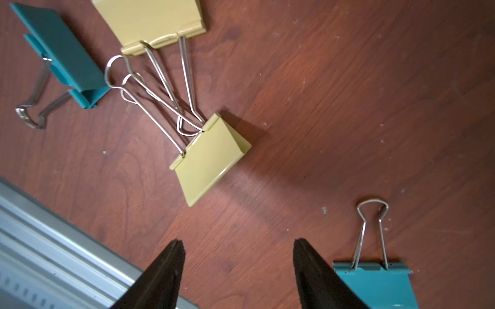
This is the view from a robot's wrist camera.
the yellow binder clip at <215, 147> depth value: 4.2 inches
